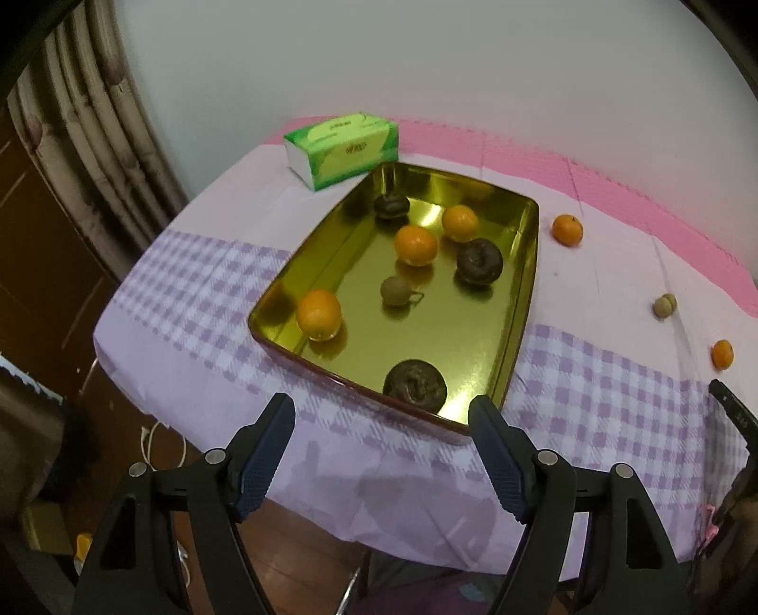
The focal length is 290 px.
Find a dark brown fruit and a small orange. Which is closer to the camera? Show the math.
Dark brown fruit: at (414, 381), depth ≈ 18.2 cm
Small orange: at (320, 312), depth ≈ 20.9 cm
Depths: 18.2 < 20.9
Answer: dark brown fruit
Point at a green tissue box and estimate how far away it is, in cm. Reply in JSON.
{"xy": [327, 152], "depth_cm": 30.6}
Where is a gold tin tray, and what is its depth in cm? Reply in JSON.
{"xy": [467, 331], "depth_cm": 22.9}
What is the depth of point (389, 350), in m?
0.224
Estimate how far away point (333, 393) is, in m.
0.208
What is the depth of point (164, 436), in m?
0.659
